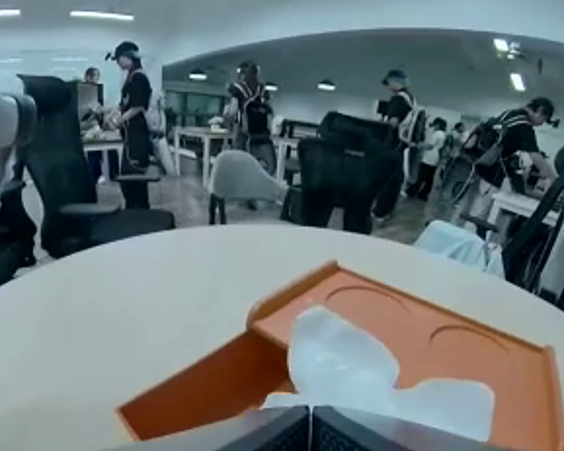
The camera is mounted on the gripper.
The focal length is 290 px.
Operator: At what distance from the camera does the spot at (414, 332) appear? (Unit: meters) Number only.
Robot: 0.24
Operator: At what distance from the camera does the spot at (143, 108) appear? (Unit: meters) Number only.
Robot: 2.14
Operator: At what distance from the camera does the spot at (67, 163) appear? (Unit: meters) Number only.
Robot: 1.27
Operator: At what distance from the camera does the spot at (555, 36) appear? (Unit: meters) Number only.
Robot: 1.68
Operator: At what distance from the camera does the spot at (377, 323) appear? (Unit: meters) Number only.
Robot: 0.26
Operator: At what distance from the camera does the spot at (344, 278) appear? (Unit: meters) Number only.
Robot: 0.32
Operator: Distance of the spot at (342, 161) from the lens? (Unit: meters) Number only.
Robot: 1.47
